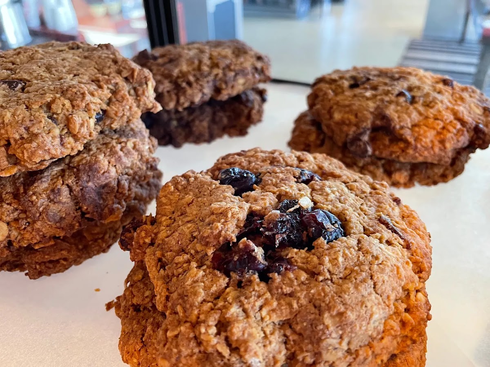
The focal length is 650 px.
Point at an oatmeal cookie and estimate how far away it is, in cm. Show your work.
Pixel: (373, 164)
Opposite edges: (292, 137), (459, 174)
Size in the image = sqrt((459 - 292)^2 + (174 - 137)^2) = 171 px
Real size: about 8.8 cm
Distance = focal length * real size / size in the image = 650 * 8.8 / 171 = 33.5 cm
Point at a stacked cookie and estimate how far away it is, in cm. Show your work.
Pixel: (205, 90)
Opposite edges: (143, 115), (269, 74)
Size in the image = sqrt((269 - 143)^2 + (115 - 74)^2) = 133 px
Real size: about 7.5 cm
Distance = focal length * real size / size in the image = 650 * 7.5 / 133 = 36.7 cm
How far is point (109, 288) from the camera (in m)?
0.290
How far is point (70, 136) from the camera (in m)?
0.266
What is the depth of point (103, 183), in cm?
28.1
